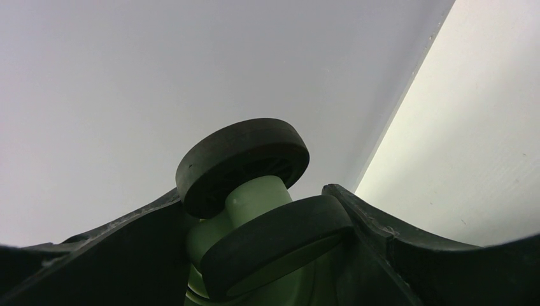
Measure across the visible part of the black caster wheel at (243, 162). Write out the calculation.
True size ≈ 4.8 cm
Endpoints: (177, 188), (301, 140)
Size in the image = sqrt((301 - 177)^2 + (188 - 140)^2) = 133 px
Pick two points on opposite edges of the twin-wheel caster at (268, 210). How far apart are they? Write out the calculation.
True size ≈ 5.4 cm
Endpoints: (197, 217), (340, 204)
Size in the image = sqrt((340 - 197)^2 + (217 - 204)^2) = 144 px
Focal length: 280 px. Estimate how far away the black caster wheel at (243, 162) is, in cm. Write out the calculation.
Depth = focal length * true size / size in the image = 280 * 4.8 / 133 = 10.1 cm
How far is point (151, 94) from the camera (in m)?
0.408
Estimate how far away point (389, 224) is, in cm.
8.6
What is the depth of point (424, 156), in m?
0.317
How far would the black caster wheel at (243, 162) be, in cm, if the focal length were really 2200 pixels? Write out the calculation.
Depth = focal length * true size / size in the image = 2200 * 4.8 / 133 = 79.4 cm
